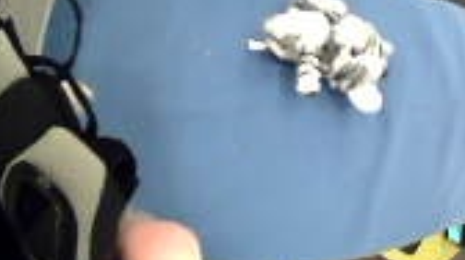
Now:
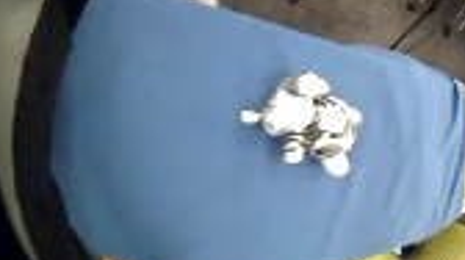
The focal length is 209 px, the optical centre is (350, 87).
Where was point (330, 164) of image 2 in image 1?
[358, 97]
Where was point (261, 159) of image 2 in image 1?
[274, 94]
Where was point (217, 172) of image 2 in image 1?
[224, 111]
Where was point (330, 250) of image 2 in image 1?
[374, 215]
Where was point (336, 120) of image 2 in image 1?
[355, 32]
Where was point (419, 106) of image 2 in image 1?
[462, 44]
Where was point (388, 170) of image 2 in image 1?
[437, 117]
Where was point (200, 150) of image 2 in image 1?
[206, 86]
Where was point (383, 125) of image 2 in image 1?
[423, 64]
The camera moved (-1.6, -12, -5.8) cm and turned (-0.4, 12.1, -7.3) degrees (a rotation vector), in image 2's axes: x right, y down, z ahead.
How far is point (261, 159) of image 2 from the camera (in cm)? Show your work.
Same point in image 1: (274, 94)
Lens distortion: too large to triangulate
Estimated depth ≈ 30.1 cm
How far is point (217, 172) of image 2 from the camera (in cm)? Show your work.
Same point in image 1: (224, 111)
Lens distortion: too large to triangulate
Estimated depth ≈ 26.0 cm
